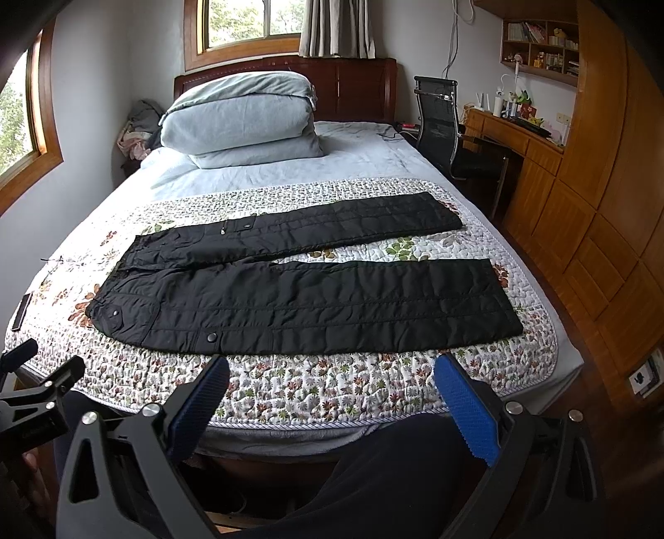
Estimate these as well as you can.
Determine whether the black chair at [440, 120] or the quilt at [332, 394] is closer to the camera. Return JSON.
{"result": "quilt"}
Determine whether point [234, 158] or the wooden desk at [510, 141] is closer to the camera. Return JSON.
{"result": "point [234, 158]"}
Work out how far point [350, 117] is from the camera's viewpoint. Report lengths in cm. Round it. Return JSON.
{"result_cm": 178}
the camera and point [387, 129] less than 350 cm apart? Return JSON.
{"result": true}
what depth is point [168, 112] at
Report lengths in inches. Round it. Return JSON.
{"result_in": 32}
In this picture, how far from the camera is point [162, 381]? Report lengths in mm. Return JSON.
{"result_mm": 347}
